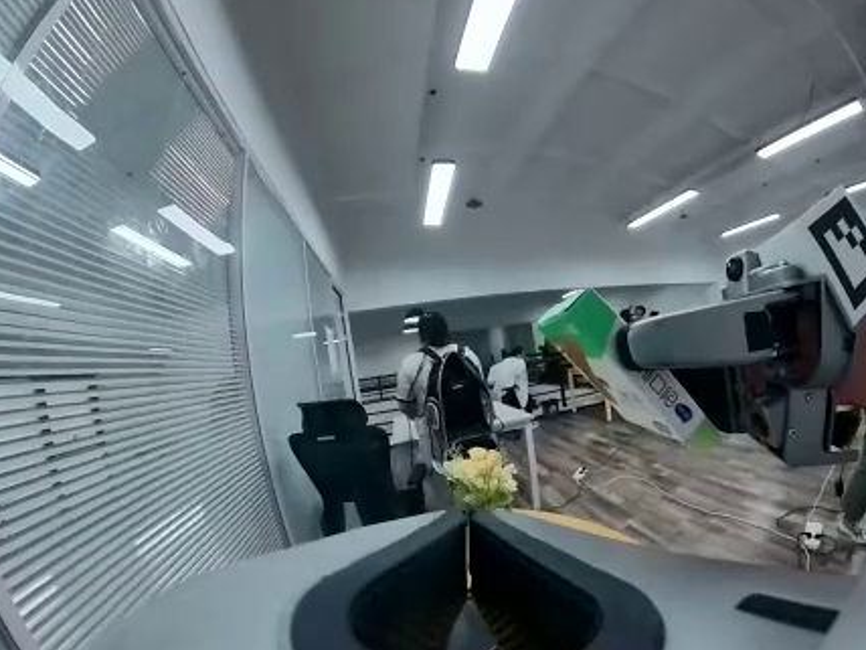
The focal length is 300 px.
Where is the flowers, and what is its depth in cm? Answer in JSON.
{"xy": [482, 480], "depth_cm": 51.8}
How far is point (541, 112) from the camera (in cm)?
268.5
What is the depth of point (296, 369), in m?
1.84
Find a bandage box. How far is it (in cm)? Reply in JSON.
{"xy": [610, 367], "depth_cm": 15.5}
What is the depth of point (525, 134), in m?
3.05
